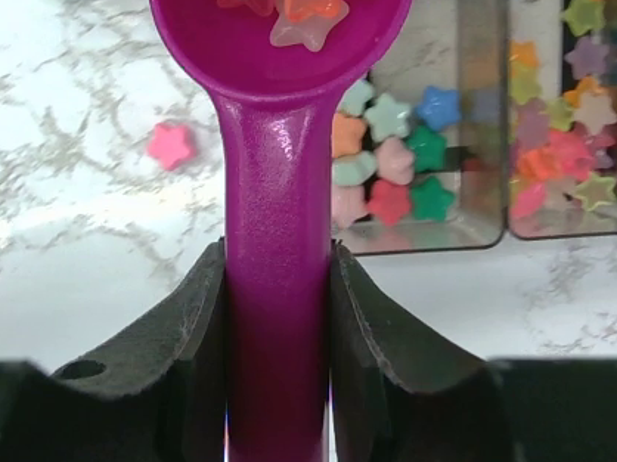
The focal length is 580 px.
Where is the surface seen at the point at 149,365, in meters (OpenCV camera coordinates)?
(-0.022, 0.018, 0.079)

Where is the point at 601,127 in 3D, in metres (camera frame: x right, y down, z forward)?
(0.149, -0.053, 0.295)

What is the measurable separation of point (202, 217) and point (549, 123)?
185 mm

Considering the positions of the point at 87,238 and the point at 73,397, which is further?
the point at 87,238

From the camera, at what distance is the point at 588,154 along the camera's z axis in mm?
299

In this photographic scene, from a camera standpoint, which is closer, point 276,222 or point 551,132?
point 276,222

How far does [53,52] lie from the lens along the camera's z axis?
0.279m

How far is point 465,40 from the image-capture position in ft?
0.927

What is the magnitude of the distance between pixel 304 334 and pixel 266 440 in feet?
0.081

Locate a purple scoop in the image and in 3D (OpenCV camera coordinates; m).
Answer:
(279, 200), at (-0.006, -0.006, 0.116)

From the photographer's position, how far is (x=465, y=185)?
29.8 centimetres

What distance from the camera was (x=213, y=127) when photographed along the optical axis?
29.4cm

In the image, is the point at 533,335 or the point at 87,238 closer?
the point at 87,238

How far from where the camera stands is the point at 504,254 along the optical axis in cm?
32.1

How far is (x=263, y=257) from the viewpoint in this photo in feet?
0.390

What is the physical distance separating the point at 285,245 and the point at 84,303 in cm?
22.3

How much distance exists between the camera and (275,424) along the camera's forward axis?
125mm

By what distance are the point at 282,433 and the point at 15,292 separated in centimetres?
23.1
